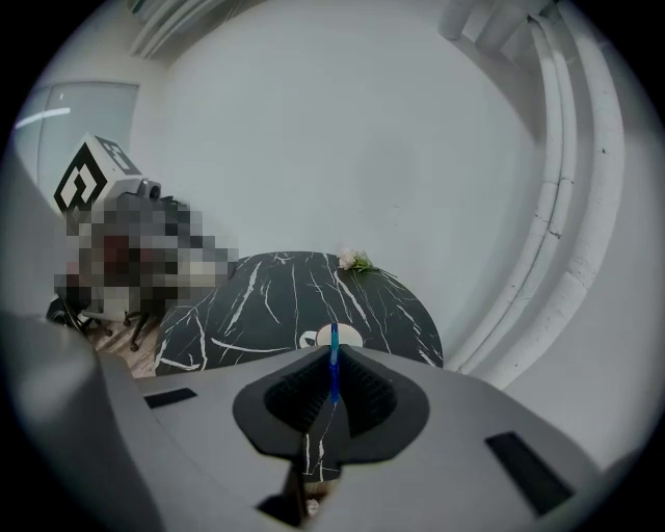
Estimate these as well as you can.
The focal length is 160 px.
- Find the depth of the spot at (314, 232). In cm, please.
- The depth is 83.0 cm.
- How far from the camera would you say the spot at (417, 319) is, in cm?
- That's 45.9 cm.
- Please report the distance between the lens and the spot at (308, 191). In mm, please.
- 752 mm or so.
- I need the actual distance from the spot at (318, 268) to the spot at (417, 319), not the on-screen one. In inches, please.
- Roughly 17.3 in.
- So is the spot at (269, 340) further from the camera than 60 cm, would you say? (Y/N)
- N.
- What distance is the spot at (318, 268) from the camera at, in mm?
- Roughly 692 mm.
